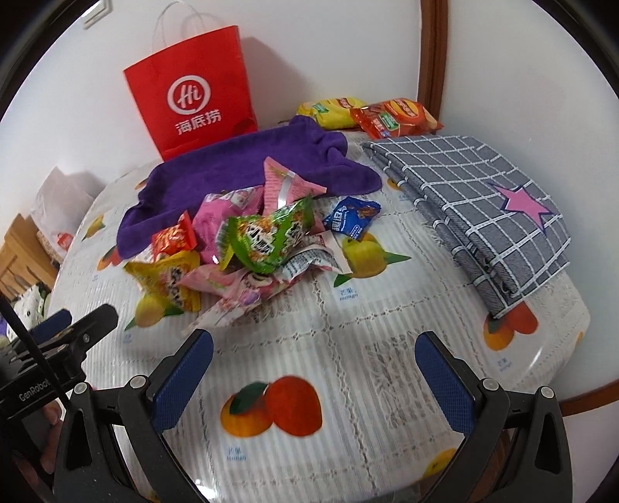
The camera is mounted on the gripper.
1. depth from camera for the spot at (x=362, y=235)
No need to be exact.
around 10 in
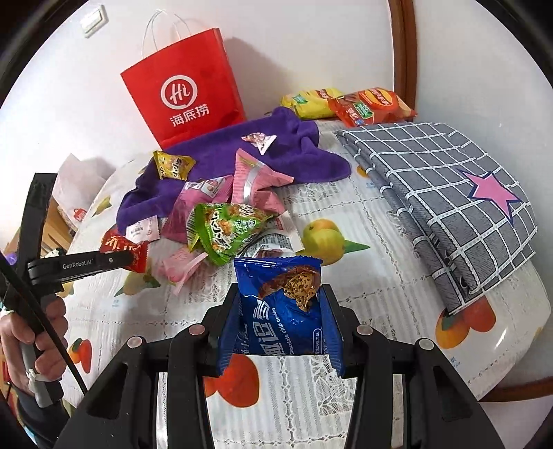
2. depth from camera for the spot at (x=261, y=102)
No need to be exact.
around 20 in
